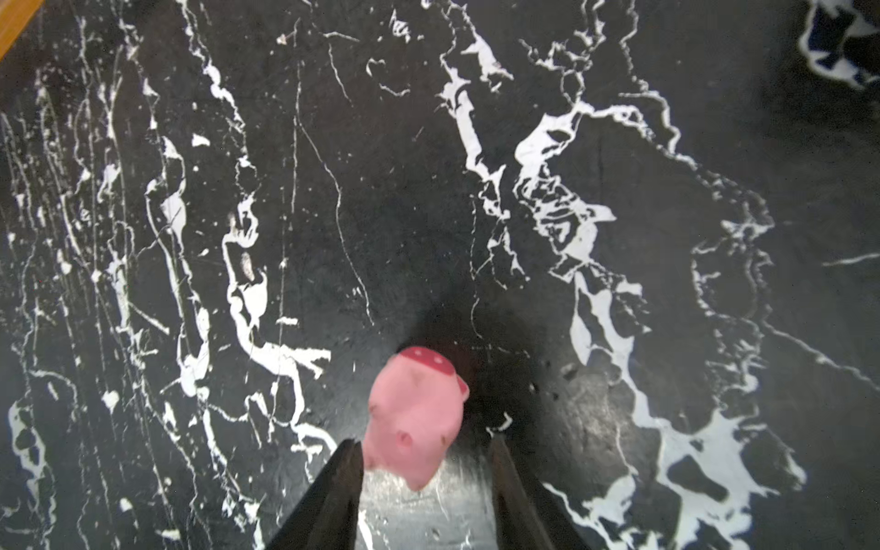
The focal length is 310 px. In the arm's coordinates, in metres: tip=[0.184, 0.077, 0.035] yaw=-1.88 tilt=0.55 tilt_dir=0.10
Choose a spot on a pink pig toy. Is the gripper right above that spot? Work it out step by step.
Pink pig toy: at (413, 418)
Going straight down, the gripper lands at: (429, 454)
Gap right in the picture ≈ -0.005 m
Gap up in the picture ≈ 0.011 m
Picture right, in the arm's axes = (cos(yaw), sin(yaw)) = (cos(-1.88), sin(-1.88)) = (-0.304, -0.953)
Picture up, in the arm's axes = (-sin(yaw), cos(yaw)) = (0.953, -0.304)
Move = gap right * picture right + gap up * picture up = -0.005 * (-0.304, -0.953) + 0.011 * (0.953, -0.304) = (0.012, 0.001) m
Goal = tip + move = (0.184, 0.077) + (0.012, 0.001) = (0.196, 0.078) m
Length of the move = sqrt(0.012^2 + 0.001^2) = 0.012 m
Lined up (within 0.02 m)? 0.012 < 0.02, so yes
